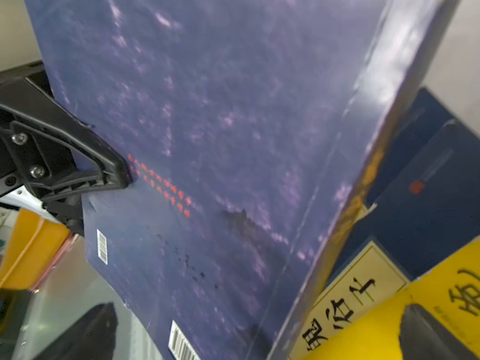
Q1. How far is it from the fingertips to the book located at (240, 57)? Report lengths in cm.
A1. 7.4

